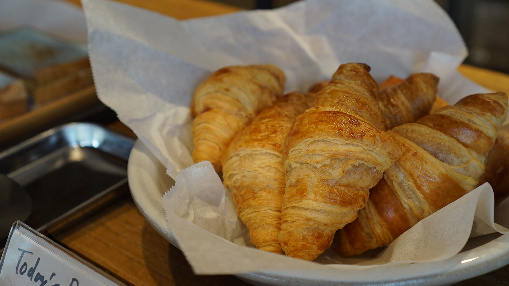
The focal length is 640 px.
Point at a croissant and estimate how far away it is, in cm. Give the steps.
Position in the image: (332, 161)
Edges: (298, 257), (366, 64)
Size in the image = √((366 - 298)² + (257 - 64)²) = 205 px
Real size ≈ 13.5 cm
Distance = focal length × real size / size in the image = 640 × 13.5 / 205 = 42.1 cm
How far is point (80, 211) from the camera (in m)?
0.512
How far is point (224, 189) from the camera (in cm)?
48.3
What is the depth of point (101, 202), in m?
0.531
